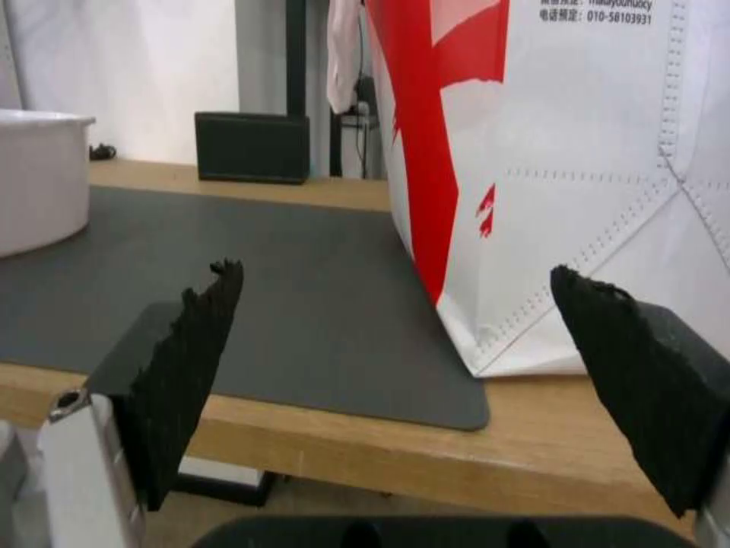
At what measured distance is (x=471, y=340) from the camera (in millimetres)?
220

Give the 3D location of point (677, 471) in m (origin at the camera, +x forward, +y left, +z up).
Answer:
(0.079, -0.067, -0.033)

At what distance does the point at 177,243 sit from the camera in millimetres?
413

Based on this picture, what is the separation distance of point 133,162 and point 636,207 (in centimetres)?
97.5

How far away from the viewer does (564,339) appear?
21.3 centimetres

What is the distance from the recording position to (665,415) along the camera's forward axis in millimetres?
81

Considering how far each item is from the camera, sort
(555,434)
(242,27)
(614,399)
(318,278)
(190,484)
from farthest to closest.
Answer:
(190,484), (242,27), (318,278), (555,434), (614,399)

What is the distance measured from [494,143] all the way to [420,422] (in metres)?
0.120

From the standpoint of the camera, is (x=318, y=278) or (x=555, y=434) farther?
(x=318, y=278)

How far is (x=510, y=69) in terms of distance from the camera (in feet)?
0.633

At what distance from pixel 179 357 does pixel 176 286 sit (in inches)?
10.48

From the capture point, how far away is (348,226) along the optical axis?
1.617 ft

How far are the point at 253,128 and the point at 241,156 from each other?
0.154 ft

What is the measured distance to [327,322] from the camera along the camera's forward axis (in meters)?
0.278

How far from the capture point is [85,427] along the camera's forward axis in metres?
0.066

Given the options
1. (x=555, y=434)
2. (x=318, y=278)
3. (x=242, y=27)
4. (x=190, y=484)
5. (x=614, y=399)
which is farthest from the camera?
(x=190, y=484)

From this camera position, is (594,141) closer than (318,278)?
Yes

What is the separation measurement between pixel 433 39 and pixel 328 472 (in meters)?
0.189

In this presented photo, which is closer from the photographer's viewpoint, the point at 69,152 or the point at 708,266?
the point at 708,266

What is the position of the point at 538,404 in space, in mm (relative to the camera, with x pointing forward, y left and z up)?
(209, -98, -57)

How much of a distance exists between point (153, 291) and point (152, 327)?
26.4 centimetres

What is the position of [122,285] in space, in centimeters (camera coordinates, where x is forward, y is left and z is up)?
(32.5, 21.9, -0.9)

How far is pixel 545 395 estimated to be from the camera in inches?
8.50
